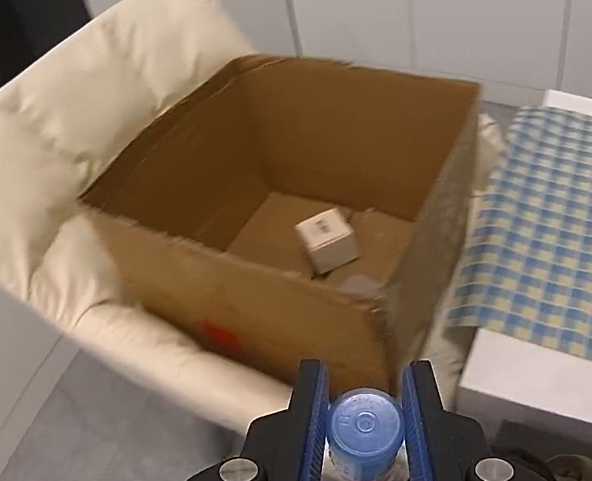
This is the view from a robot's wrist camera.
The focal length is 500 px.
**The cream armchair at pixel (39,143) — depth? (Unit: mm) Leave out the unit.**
533

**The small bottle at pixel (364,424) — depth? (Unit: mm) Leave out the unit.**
107

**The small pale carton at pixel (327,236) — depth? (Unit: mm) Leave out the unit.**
567

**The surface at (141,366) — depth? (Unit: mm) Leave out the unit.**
441

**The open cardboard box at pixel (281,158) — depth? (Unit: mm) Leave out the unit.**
660

